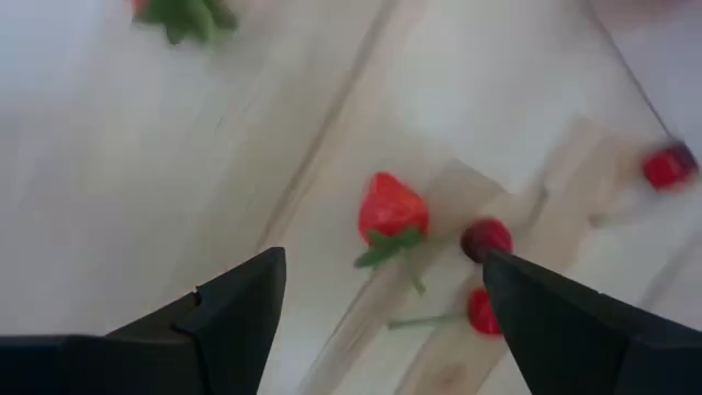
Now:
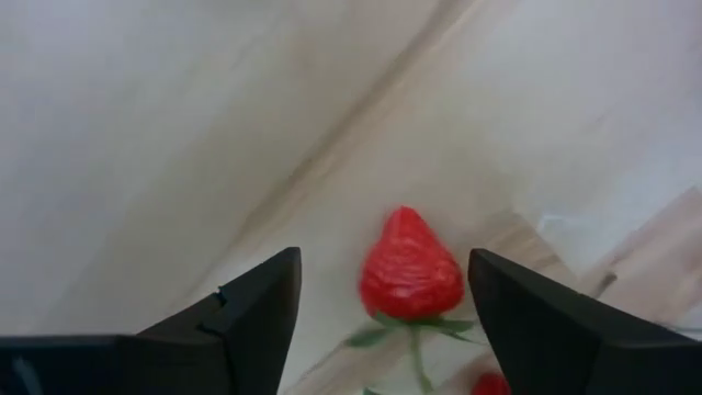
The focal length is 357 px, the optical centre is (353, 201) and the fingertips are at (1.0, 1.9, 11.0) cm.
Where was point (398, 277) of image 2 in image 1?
[382, 214]
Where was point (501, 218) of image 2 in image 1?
[448, 166]
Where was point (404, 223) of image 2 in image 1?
[380, 182]
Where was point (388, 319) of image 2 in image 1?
[379, 238]
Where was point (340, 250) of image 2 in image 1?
[342, 209]
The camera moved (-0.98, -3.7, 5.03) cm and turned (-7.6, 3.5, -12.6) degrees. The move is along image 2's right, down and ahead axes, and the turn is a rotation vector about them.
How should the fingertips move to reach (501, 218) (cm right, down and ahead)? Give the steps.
Same point in image 1: (448, 166)
Lens distortion: small
Without the rotation = (448, 166) rotated by (7.6, -3.5, 12.6) degrees = (437, 138)
Shift in y = 138 - 218 = -80 px
Pixels from centre = 138 - 201 = -63 px
Depth = (focal length · move down - pixels from centre · move ahead) / shift = (357 · (-3.7) - (-63) · 5.03) / (-80) = (-1320.9 - (-316.89)) / (-80) = -1004.01 / (-80) = 12.6 cm
Right of the camera = (x - centre x) · depth / focal length = (501 - 353) · 12.6 / 357 = 5.2 cm
Down from the camera = (y - centre y) · depth / focal length = (218 - 201) · 12.6 / 357 = 0.6 cm
Offset = (right, down, depth) - fingertips = (5.2, 0.6, 12.6) - (1.0, 1.9, 11.0) = (4.2, -1.3, 1.6) cm
Between the fingers? no
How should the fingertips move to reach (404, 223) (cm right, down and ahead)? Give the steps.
Same point in image 1: (380, 182)
Lens distortion: small
Without the rotation = (380, 182) rotated by (7.6, -3.5, 12.6) degrees = (367, 138)
Shift in y = 138 - 223 = -85 px
Pixels from centre = 138 - 201 = -63 px
Depth = (focal length · move down - pixels from centre · move ahead) / shift = (357 · (-3.7) - (-63) · 5.03) / (-85) = (-1320.9 - (-316.89)) / (-85) = -1004.01 / (-85) = 11.8 cm
Right of the camera = (x - centre x) · depth / focal length = (404 - 353) · 11.8 / 357 = 1.7 cm
Down from the camera = (y - centre y) · depth / focal length = (223 - 201) · 11.8 / 357 = 0.7 cm
Offset = (right, down, depth) - fingertips = (1.7, 0.7, 11.8) - (1.0, 1.9, 11.0) = (0.7, -1.2, 0.8) cm
Between the fingers? maybe
